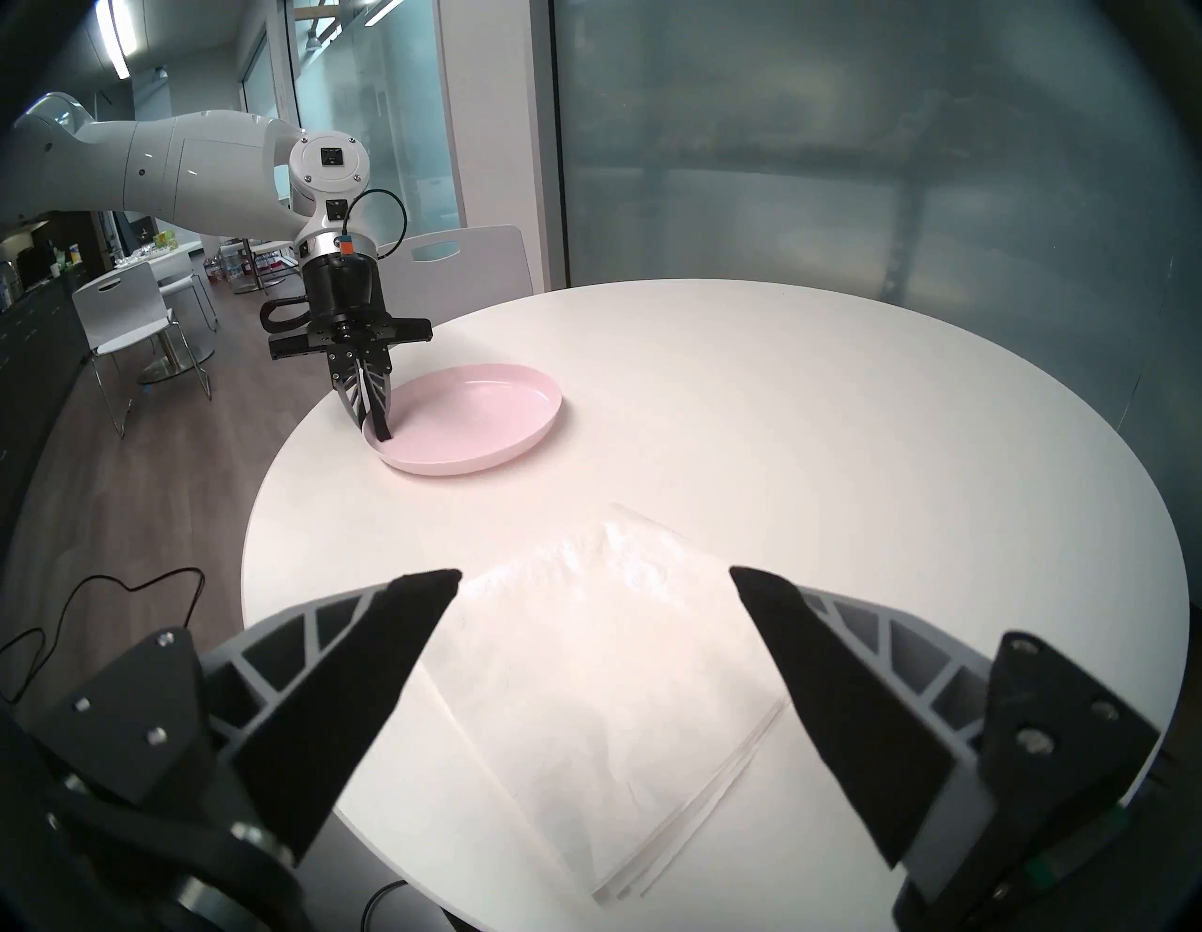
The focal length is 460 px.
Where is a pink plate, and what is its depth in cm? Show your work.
Pixel: (465, 419)
Endpoints: (366, 440), (561, 399)
Size in pixels = √((561 − 366)² + (440 − 399)²) = 199 px
True size ≈ 18.9 cm
Depth = focal length × true size / size in pixels = 460 × 18.9 / 199 = 43.7 cm
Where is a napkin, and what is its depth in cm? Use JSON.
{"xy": [603, 668], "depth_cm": 23.0}
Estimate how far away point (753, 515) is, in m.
0.320
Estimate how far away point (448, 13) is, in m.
1.161
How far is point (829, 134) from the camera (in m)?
0.738
